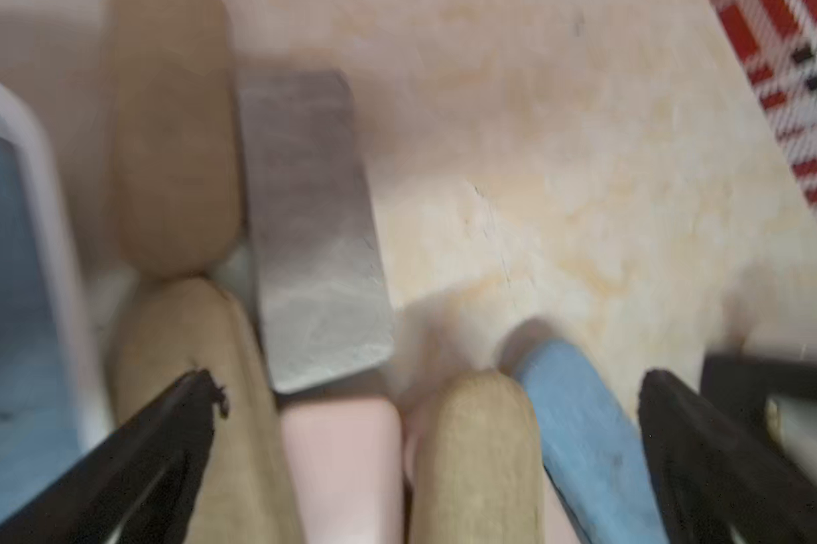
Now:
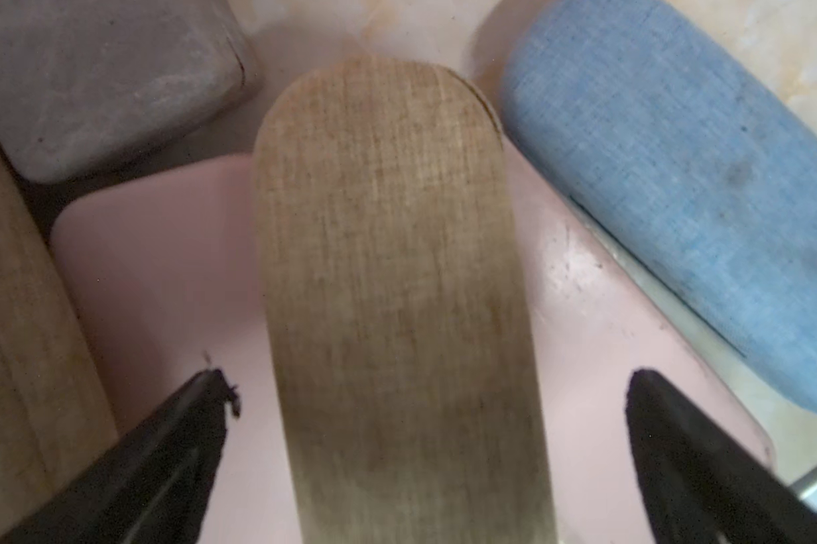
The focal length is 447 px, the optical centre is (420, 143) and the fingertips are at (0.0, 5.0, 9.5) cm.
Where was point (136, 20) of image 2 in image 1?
[364, 311]
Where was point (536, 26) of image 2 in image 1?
[535, 357]
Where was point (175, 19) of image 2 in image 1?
[383, 315]
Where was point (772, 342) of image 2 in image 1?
out of view
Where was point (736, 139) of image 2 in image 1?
[616, 441]
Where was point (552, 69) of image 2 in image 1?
[543, 383]
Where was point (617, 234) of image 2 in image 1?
[562, 485]
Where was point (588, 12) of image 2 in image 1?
[559, 358]
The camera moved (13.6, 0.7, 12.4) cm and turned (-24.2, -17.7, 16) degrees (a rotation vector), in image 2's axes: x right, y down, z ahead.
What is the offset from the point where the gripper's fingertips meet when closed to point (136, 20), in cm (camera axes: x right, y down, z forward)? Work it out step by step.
In image 1: (364, 311)
Lens distortion: small
Corrected for the turn = (364, 311) rotated by (24.2, 17.7, -16) degrees = (523, 106)
Shift in x = 523 - 136 = 387 px
Pixels from centre = 523 - 420 = 103 px
Depth = (focal length * move right - pixels from centre * move ahead) / shift = (447 * 13.6 - 103 * 12.4) / 387 = (6079.2 - 1277.2) / 387 = 4802 / 387 = 12.4 cm
Right of the camera: about -7.9 cm
Down from the camera: about -3.2 cm
Offset = (right, down, depth) - fingertips = (-7.9, -3.2, 12.4) - (0.0, 5.0, 9.5) = (-7.9, -8.2, 2.9) cm
Between the fingers? no
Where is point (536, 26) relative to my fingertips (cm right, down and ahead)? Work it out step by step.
In image 1: (535, 357)
Lens distortion: small
Corrected for the turn = (535, 357) rotated by (24.2, 17.7, -16) degrees = (715, 109)
Shift in x = 715 - 536 = 179 px
Pixels from centre = 715 - 420 = 295 px
Depth = (focal length * move right - pixels from centre * move ahead) / shift = (447 * 13.6 - 295 * 12.4) / 179 = (6079.2 - 3658) / 179 = 2421.2 / 179 = 13.5 cm
Right of the camera: about 3.5 cm
Down from the camera: about -3.3 cm
Offset = (right, down, depth) - fingertips = (3.5, -3.3, 13.5) - (0.0, 5.0, 9.5) = (3.5, -8.3, 4.0) cm
Between the fingers? no
